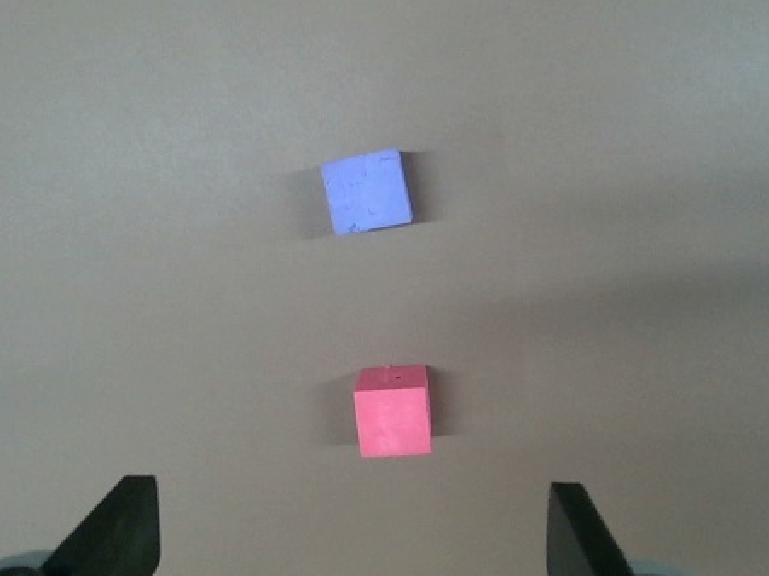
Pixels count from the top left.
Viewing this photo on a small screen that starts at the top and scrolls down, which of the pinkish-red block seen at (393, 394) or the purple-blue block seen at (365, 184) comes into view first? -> the purple-blue block
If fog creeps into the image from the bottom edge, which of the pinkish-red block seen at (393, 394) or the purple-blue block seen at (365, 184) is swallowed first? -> the pinkish-red block
